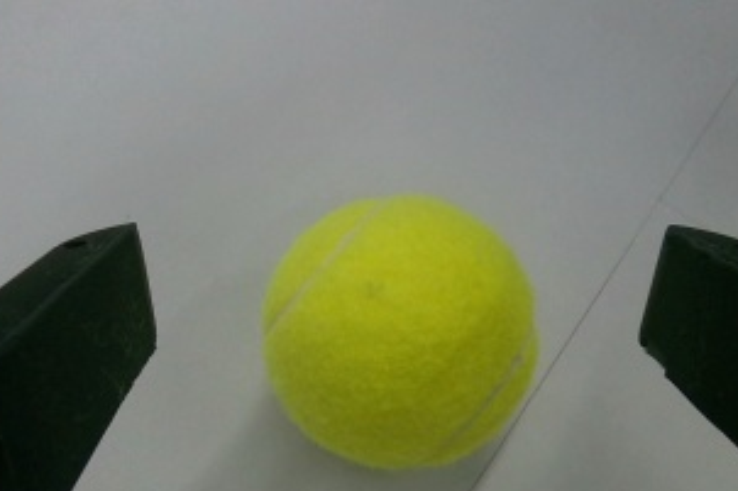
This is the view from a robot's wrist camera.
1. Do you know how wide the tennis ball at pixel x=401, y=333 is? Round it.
Approximately 6 cm
